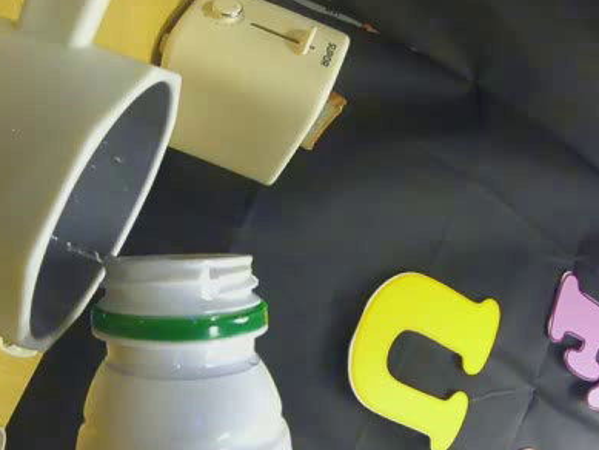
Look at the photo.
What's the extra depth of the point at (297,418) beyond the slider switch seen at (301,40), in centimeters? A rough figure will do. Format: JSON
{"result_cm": 30}
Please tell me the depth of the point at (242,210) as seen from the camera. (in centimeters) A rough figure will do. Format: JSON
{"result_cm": 76}
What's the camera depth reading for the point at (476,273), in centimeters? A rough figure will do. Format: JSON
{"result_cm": 86}
